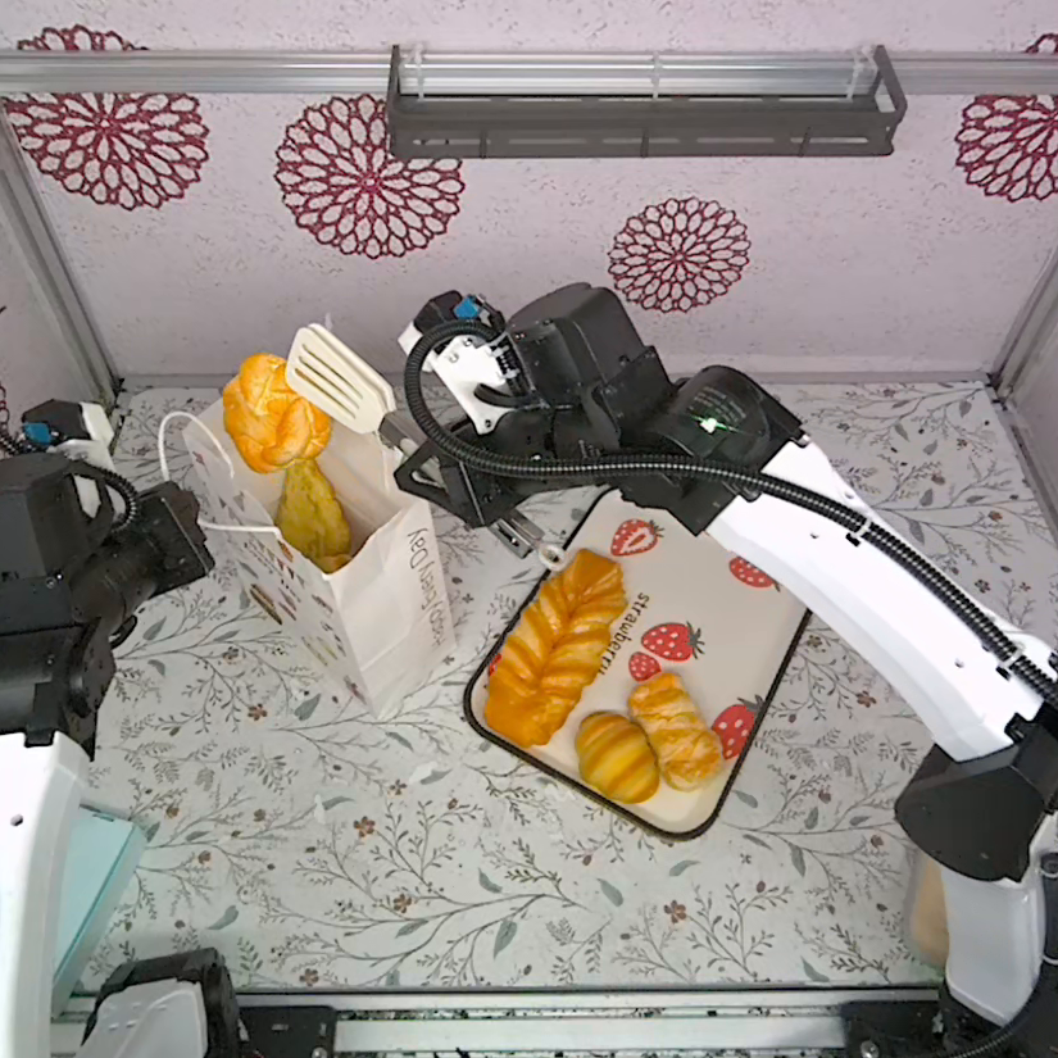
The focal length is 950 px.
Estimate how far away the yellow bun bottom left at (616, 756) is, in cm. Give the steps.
Real size ≈ 8.9 cm
Edge pixels: (581, 721), (652, 791)
Size in pixels = √((652 − 581)² + (791 − 721)²) = 100 px
Distance from the camera = focal length × real size ÷ size in pixels = 950 × 8.9 ÷ 100 = 84.5 cm
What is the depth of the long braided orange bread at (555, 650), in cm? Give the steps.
Real size ≈ 22.6 cm
Edge pixels: (501, 743), (609, 557)
Size in pixels = √((609 − 501)² + (743 − 557)²) = 215 px
Distance from the camera = focal length × real size ÷ size in pixels = 950 × 22.6 ÷ 215 = 99.9 cm
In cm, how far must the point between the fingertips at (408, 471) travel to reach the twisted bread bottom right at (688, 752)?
39.3
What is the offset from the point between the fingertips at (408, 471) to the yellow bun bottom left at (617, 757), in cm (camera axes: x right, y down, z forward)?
17.3, 26.2, 16.7
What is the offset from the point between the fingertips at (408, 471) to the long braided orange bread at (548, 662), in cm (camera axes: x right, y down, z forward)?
11.2, 19.1, 24.7
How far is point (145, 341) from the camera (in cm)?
123.3
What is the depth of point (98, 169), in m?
1.044
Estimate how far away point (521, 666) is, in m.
0.938
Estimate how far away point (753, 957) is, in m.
0.811
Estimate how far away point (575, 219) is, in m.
1.108
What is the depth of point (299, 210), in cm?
108.8
